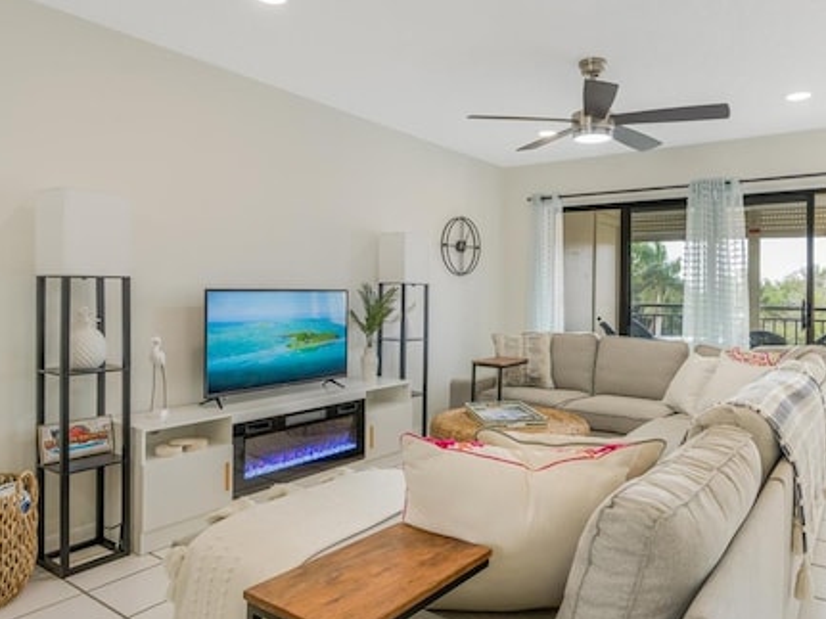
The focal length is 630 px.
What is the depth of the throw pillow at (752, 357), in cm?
411.5
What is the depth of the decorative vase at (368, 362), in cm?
445.9
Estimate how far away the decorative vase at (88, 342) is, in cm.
281.8
